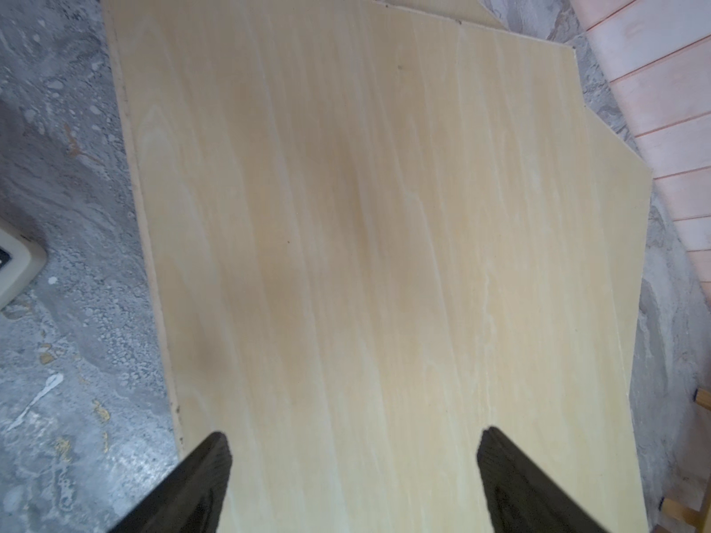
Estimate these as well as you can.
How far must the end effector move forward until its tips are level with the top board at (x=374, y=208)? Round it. 0.09 metres.
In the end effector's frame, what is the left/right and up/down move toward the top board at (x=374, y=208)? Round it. Right by 0.01 metres, then up by 0.05 metres.
